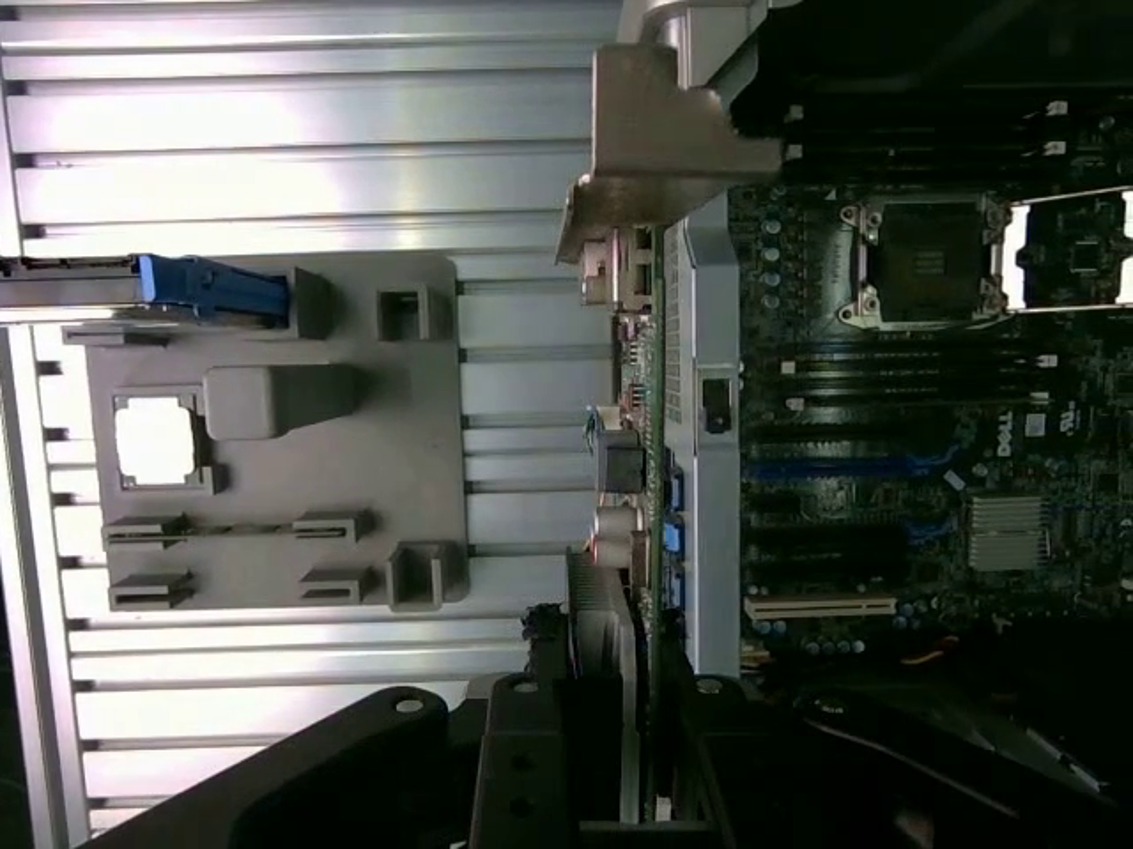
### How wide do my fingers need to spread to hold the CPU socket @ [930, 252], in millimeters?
Around 82 millimeters

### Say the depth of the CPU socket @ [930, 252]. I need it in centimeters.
Around 39.1 centimeters

